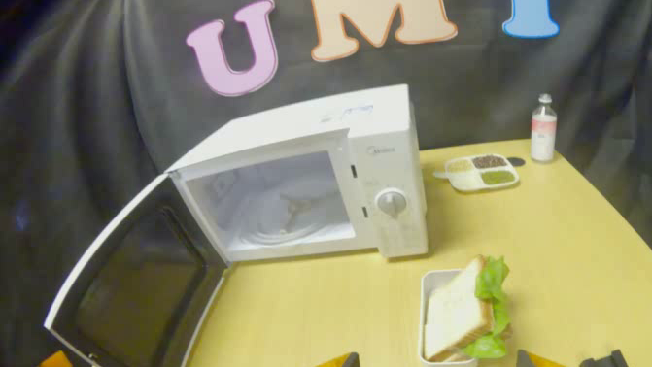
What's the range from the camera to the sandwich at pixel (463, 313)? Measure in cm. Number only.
27.5
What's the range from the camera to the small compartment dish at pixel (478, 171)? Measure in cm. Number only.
65.2
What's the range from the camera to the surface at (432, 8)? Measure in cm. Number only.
61.8
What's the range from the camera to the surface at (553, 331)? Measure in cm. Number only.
26.9
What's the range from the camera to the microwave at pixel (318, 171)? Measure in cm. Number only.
77.7
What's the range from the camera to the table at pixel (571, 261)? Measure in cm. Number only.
35.2
